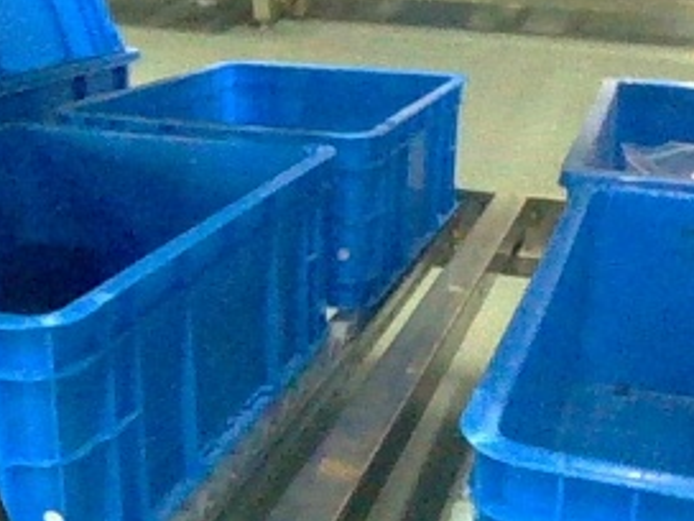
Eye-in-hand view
camera depth of pixel x=154, y=489: 600mm
pixel x=77, y=430 distance from lens: 509mm
pixel x=151, y=136 distance to camera: 884mm
closer one (pixel x=672, y=126, pixel x=651, y=220): Pixel x=651, y=220
nearer the camera, pixel x=42, y=346 or pixel x=401, y=249: Pixel x=42, y=346
distance between pixel x=151, y=136 and pixel x=42, y=346: 435mm
dist pixel x=672, y=126 to pixel x=401, y=249: 377mm
